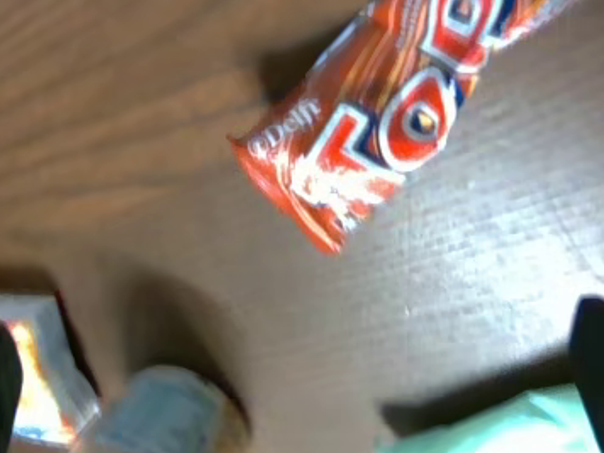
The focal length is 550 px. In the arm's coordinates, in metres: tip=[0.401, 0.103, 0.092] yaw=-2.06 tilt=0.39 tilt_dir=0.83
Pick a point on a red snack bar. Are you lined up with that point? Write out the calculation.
Red snack bar: at (441, 5)
Going straight down, the gripper lands at: (374, 200)
Error right in the image: about 0.012 m
Error up in the image: about 0.054 m
Image right, in the arm's axes = (cos(yaw), sin(yaw)) = (cos(-2.06), sin(-2.06)) = (-0.470, -0.883)
Image up, in the arm's axes = (-sin(yaw), cos(yaw)) = (0.883, -0.470)
Move = error right * image right + error up * image up = 0.012 * (-0.470, -0.883) + 0.054 * (0.883, -0.470) = (0.042, -0.036) m
New position = tip + move = (0.401, 0.103) + (0.042, -0.036) = (0.443, 0.067) m
Distance to move = sqrt(0.042^2 + (-0.036)^2) = 0.055 m
Lined up (within 0.02 m)? 0.055 >= 0.02, so no
